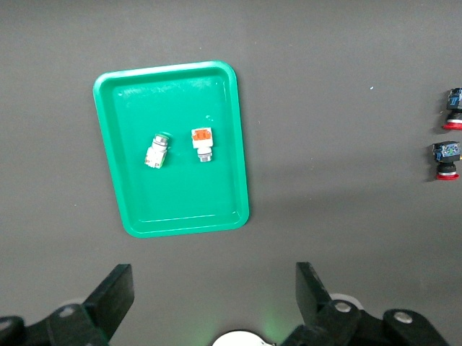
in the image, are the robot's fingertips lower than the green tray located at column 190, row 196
yes
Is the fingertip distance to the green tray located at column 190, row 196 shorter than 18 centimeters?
no
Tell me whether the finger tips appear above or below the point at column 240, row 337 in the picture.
above
